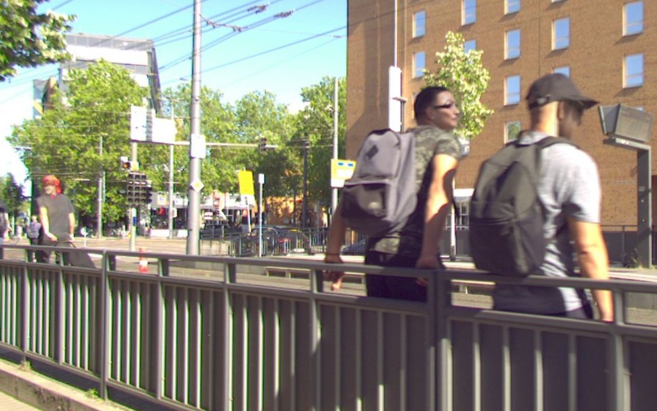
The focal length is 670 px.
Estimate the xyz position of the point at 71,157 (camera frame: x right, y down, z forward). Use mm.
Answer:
(-28345, -5144, 79102)

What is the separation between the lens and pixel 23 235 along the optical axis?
24499 mm

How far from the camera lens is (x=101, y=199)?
266ft

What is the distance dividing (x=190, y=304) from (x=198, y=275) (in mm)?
7975

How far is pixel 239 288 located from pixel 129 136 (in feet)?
223

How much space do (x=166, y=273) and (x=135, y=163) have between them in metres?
64.3

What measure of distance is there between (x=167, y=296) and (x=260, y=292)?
2150mm

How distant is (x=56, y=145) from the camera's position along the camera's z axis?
80.2 m

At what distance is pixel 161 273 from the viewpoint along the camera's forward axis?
21.9m

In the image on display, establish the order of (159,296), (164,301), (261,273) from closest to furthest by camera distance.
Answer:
(164,301) → (159,296) → (261,273)

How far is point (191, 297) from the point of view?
46.5 feet

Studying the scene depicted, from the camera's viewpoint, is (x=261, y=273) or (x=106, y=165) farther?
(x=106, y=165)

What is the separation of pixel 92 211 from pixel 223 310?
252ft

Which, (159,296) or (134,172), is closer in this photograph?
(159,296)

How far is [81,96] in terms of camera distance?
261 feet

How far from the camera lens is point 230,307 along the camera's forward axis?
11.9 metres

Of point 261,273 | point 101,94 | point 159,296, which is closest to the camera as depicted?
point 159,296

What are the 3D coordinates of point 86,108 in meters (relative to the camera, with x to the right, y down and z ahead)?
(-26.82, -10.60, 79.15)

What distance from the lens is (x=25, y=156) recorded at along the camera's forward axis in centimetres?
8416

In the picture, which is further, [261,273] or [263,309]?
[261,273]

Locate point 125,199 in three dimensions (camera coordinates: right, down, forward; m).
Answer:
(-23.81, -0.66, 83.45)

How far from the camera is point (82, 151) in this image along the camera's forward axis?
79.9 metres

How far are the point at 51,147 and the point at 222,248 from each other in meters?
59.1
